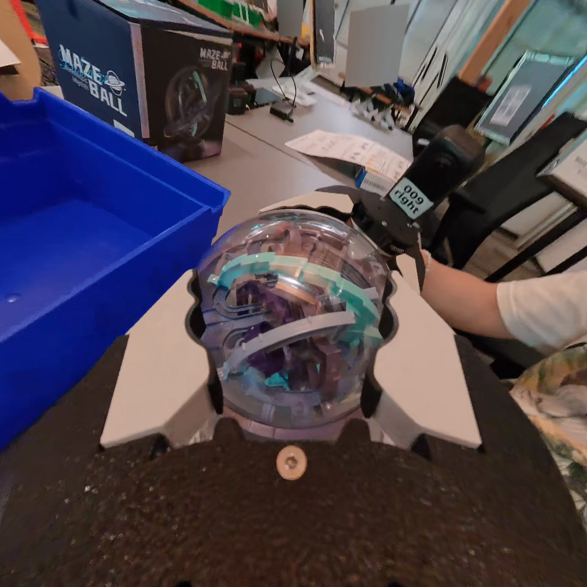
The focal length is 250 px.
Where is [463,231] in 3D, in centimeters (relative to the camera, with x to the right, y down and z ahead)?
(71.4, -26.0, 103.4)

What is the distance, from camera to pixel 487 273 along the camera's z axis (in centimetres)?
236.9

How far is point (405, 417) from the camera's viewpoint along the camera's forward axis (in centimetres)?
6.2

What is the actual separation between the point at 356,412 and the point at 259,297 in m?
0.126

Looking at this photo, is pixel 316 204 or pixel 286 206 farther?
pixel 316 204

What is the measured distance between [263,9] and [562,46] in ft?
17.834

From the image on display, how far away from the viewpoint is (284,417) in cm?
13.8

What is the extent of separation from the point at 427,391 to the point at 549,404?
0.395 m

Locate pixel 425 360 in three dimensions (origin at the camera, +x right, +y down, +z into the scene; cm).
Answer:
(4.2, 2.1, 7.8)

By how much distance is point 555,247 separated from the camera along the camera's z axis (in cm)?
288.5

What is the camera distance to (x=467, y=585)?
37 mm

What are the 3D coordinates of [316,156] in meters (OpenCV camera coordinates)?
(0.065, -0.387, 0.694)

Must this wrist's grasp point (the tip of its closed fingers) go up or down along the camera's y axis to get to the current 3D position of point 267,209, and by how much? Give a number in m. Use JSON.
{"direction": "up", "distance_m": 0.052}

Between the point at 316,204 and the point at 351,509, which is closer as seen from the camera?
the point at 351,509

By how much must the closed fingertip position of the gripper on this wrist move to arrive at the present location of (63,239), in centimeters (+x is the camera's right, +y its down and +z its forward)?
(-23.9, -4.1, 10.3)

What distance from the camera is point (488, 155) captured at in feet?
12.823

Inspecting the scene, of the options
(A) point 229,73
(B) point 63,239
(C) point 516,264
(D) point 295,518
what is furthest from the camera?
(C) point 516,264

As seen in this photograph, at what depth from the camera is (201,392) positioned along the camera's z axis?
2.66 inches

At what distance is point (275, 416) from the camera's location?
0.138 metres

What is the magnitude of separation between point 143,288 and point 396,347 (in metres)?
0.185

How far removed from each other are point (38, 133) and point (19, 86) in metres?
0.041

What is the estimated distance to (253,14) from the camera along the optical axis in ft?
9.114

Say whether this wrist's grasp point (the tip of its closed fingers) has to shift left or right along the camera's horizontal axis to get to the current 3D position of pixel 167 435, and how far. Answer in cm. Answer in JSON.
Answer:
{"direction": "left", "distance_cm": 3.0}

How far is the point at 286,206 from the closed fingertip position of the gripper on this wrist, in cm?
7.0

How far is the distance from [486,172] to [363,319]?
1.430 metres

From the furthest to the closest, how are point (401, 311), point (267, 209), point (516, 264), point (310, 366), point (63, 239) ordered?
point (516, 264), point (63, 239), point (267, 209), point (310, 366), point (401, 311)

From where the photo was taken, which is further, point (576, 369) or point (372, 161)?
point (372, 161)
